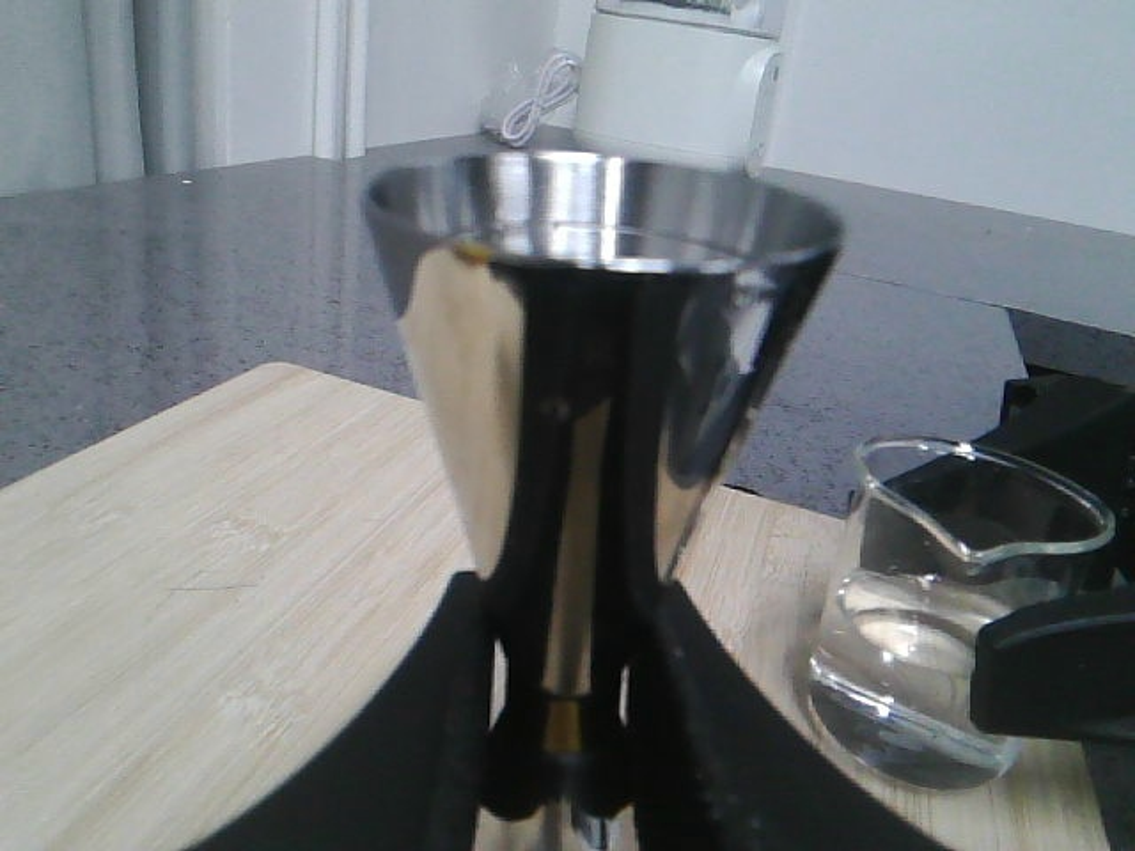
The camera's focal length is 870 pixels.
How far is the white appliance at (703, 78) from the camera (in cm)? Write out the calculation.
Physical size ≈ 20.5 cm
Opposite edges: (583, 64), (773, 87)
Size in the image = √((773 − 583)² + (87 − 64)²) = 191 px
Distance = focal length × physical size ÷ size in the image = 870 × 20.5 ÷ 191 = 93.4 cm
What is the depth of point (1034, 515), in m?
0.197
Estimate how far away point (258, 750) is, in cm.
17.2
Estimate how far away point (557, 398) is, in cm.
7.7
